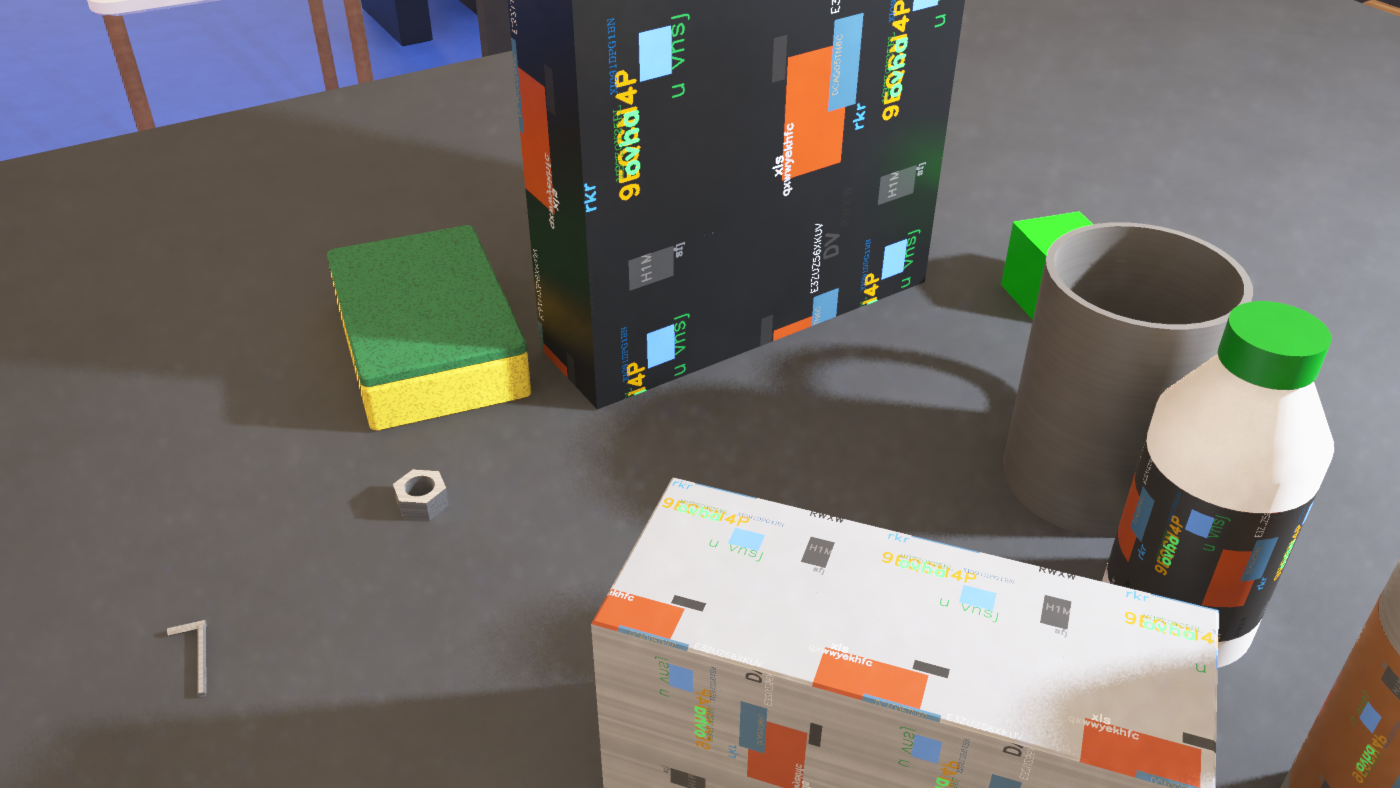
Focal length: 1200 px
Q: Can you see whether the hex key located at (200,650) or the sponge located at (428,327) is farther from the camera?
A: the sponge
Q: Can you see whether the nut located at (417,487) or pixel (1001,581) is farther from the camera?
A: the nut located at (417,487)
Q: Can you see whether the mug located at (1110,362) or pixel (1283,443) is farther from the camera?
A: the mug located at (1110,362)
Q: Can you see whether pixel (969,758) or pixel (762,160) is farther from the camera?
A: pixel (762,160)
Q: Can you see whether pixel (1298,390) or pixel (1287,665) is farther from the camera?
A: pixel (1287,665)
